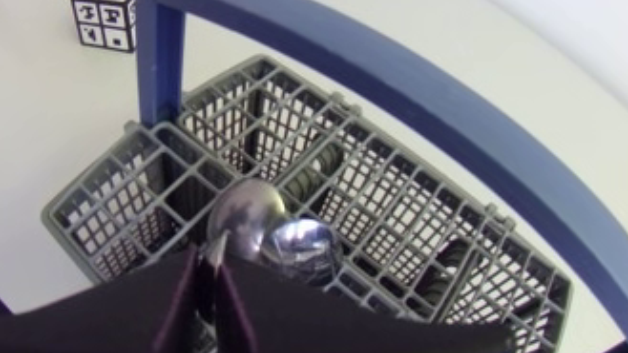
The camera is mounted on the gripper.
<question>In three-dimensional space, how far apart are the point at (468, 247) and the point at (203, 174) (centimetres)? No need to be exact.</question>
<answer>13 centimetres</answer>
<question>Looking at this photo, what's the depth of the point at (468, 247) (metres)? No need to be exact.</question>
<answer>0.20 metres</answer>
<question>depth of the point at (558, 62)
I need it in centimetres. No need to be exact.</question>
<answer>53 centimetres</answer>
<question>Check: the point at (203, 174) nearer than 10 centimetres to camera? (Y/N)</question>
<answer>N</answer>
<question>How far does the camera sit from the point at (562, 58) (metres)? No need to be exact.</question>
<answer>0.54 metres</answer>
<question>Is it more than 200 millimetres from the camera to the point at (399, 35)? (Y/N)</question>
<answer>Y</answer>
